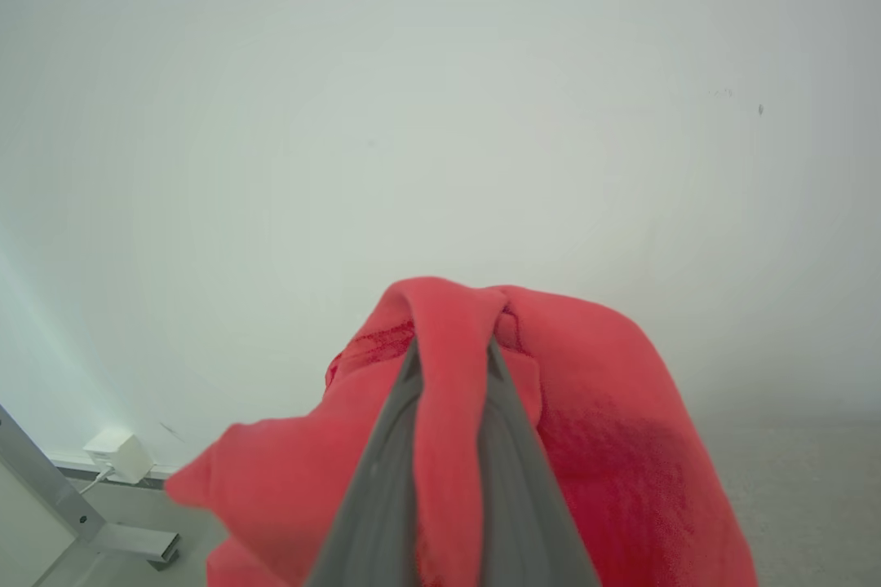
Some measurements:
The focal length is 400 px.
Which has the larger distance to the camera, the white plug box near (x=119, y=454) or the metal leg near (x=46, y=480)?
white plug box
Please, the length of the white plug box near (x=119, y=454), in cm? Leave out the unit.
11.5
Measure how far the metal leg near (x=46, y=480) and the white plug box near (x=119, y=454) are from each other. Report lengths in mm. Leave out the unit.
138
